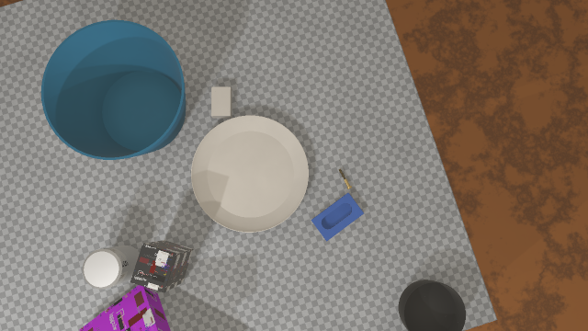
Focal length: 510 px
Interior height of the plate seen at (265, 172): 0.017 m
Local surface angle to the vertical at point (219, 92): 90 degrees
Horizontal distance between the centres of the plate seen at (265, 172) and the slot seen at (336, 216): 0.181 m
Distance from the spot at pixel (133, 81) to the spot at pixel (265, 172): 0.313 m
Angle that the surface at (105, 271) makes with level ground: 0 degrees
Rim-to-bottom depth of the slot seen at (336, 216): 0.011 m
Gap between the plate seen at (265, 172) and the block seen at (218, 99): 0.007 m
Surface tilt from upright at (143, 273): 90 degrees
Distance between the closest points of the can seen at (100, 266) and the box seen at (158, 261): 0.023 m
